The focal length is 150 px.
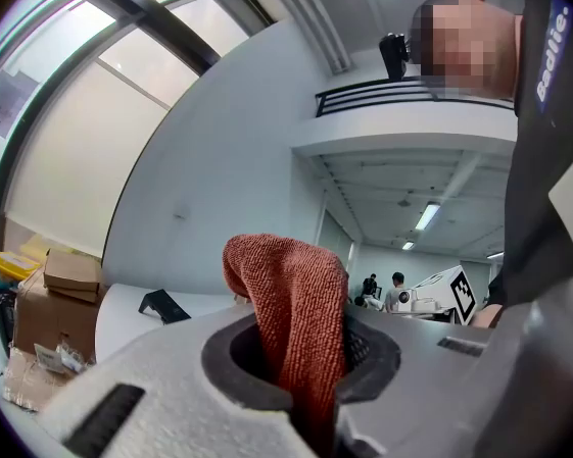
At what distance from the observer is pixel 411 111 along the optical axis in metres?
0.92

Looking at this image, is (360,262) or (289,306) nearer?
(289,306)

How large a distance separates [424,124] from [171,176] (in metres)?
1.92

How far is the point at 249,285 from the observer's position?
88 millimetres

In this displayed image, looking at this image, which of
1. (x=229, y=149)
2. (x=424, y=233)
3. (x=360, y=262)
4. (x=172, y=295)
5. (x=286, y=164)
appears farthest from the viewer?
(x=360, y=262)

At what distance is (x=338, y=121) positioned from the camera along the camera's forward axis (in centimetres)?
133.2

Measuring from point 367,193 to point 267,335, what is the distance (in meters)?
2.84

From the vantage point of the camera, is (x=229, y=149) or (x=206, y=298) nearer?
(x=206, y=298)

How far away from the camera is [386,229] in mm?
3604

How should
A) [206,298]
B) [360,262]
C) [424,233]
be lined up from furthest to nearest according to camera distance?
[360,262], [424,233], [206,298]

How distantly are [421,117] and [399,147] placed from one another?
0.34 meters

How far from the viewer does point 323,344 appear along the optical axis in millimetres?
69

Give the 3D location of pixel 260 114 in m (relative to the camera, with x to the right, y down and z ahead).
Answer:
(-0.247, -1.050, 1.209)

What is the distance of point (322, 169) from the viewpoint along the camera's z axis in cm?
202.5

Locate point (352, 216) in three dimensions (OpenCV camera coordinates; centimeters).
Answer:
(163.3, -29.7, 357.9)

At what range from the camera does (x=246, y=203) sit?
1.26 metres

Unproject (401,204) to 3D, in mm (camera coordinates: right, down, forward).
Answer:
(1586, -330, 1786)

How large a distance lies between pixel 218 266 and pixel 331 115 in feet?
6.10

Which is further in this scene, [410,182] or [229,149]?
[410,182]

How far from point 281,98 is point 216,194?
1.29 meters

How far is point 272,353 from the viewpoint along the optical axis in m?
0.07

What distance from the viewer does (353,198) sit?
2.79 m

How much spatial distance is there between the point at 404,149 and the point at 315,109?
1420mm
